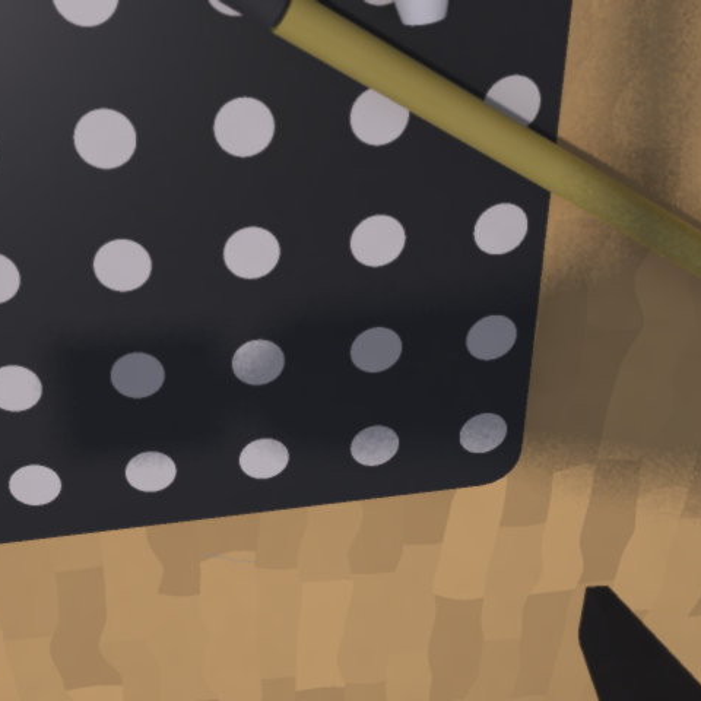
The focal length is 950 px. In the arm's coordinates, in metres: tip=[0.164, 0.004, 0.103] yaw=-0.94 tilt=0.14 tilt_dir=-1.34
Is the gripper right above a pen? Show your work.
Pen: at (498, 138)
Where the gripper would land: (234, 363)
Offset right in the image ≈ 0.049 m
Offset up in the image ≈ 0.047 m
Image right, in the arm's axes = (cos(yaw), sin(yaw)) = (cos(-0.94), sin(-0.94)) = (0.590, -0.808)
Image up, in the arm's axes = (-sin(yaw), cos(yaw)) = (0.808, 0.590)
Move = offset right * image right + offset up * image up = 0.049 * (0.590, -0.808) + 0.047 * (0.808, 0.590) = (0.067, -0.012) m
New position = tip + move = (0.164, 0.004) + (0.067, -0.012) = (0.231, -0.008) m
Length of the move = sqrt(0.067^2 + (-0.012)^2) = 0.068 m
Lined up (within 0.02 m)? 0.068 >= 0.02, so no
